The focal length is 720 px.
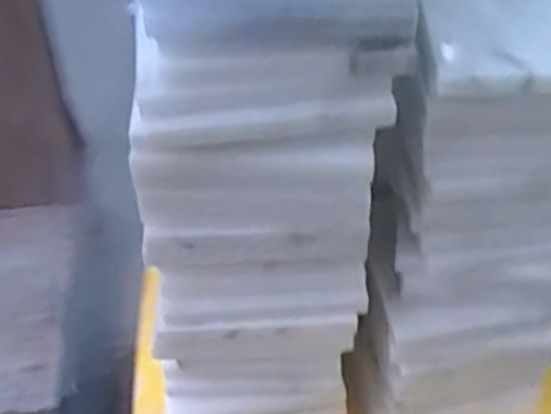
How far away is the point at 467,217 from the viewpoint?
13.42 inches

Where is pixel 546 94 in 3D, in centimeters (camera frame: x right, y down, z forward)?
(10.9, -4.5, 28.6)

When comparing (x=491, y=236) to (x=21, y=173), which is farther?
(x=21, y=173)

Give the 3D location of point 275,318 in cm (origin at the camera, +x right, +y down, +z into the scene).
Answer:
(0.0, 5.5, 35.7)

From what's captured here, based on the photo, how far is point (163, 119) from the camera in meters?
0.279

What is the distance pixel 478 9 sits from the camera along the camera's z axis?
0.315 m

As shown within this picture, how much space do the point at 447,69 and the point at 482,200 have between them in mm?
77

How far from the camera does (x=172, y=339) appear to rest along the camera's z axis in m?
0.366

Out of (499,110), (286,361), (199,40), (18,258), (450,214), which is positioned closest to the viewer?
(199,40)

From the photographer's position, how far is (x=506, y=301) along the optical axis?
377mm

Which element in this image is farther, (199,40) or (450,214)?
(450,214)

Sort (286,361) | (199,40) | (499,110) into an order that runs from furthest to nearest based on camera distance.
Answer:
(286,361) → (499,110) → (199,40)

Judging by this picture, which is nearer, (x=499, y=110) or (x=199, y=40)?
(x=199, y=40)

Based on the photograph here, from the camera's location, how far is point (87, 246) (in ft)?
4.533

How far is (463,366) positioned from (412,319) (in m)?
0.053

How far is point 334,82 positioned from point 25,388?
103.7cm

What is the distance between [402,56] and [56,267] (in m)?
1.208

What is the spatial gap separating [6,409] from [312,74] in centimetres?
103.0

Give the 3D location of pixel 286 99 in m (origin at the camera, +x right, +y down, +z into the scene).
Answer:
(0.004, -0.042, 0.282)

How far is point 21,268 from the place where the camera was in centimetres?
137.0

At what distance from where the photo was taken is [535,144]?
30.6 centimetres

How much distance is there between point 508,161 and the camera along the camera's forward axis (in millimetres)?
314

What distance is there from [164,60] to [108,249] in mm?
1165
